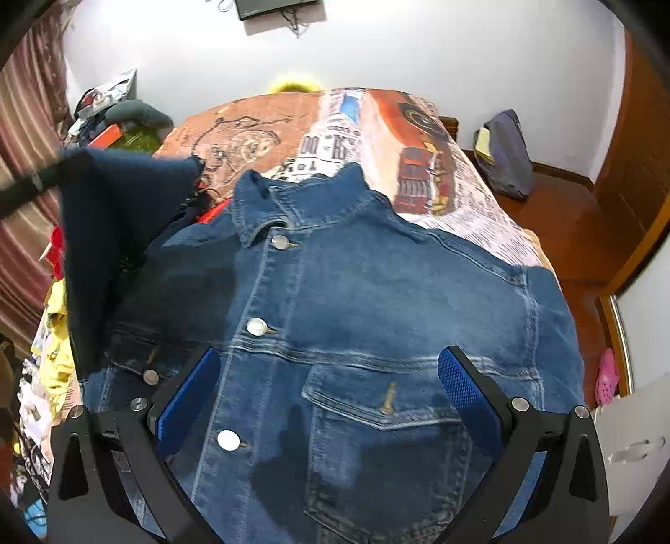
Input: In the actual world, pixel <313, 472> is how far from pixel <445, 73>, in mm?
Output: 1540 mm.
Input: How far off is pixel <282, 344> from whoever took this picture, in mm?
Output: 209 mm.
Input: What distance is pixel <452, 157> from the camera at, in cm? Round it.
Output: 46 cm.
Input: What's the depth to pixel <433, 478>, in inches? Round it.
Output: 5 in.
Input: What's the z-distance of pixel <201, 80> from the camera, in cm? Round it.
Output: 103 cm.
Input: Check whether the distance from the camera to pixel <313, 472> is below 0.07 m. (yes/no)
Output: No.
